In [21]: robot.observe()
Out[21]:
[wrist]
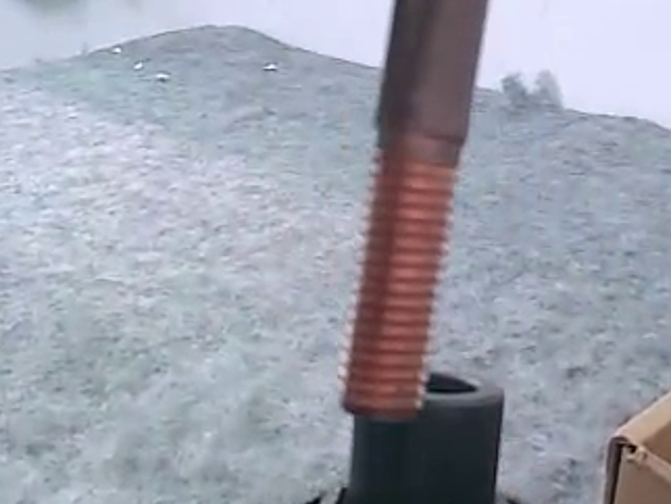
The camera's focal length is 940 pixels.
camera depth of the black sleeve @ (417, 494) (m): 0.107
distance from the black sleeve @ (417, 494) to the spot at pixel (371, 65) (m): 0.553
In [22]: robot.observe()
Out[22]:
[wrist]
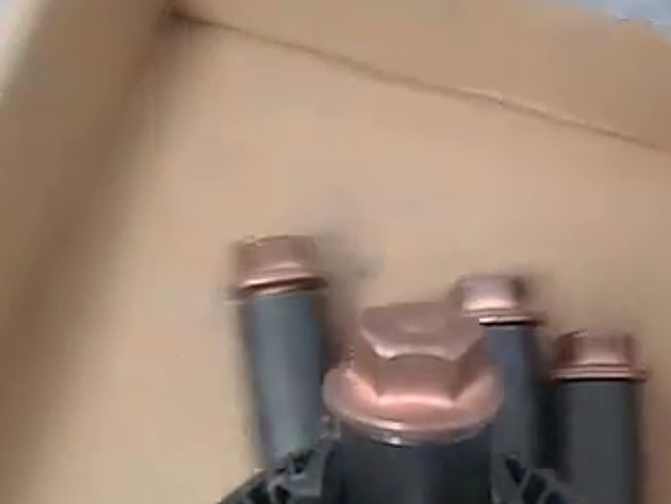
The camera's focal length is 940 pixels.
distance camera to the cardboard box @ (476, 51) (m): 0.197
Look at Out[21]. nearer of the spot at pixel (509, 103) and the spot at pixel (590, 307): spot at pixel (590, 307)
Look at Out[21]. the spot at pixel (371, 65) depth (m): 0.639
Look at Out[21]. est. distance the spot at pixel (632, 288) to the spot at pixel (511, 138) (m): 0.181
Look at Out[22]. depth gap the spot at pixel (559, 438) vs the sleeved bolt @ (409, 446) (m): 0.071
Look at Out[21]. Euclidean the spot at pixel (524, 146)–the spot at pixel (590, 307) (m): 0.175
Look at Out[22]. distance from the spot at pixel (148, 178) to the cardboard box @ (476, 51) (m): 0.075
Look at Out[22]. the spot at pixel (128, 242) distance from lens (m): 0.208
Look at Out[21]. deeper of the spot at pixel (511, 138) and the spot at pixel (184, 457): spot at pixel (511, 138)
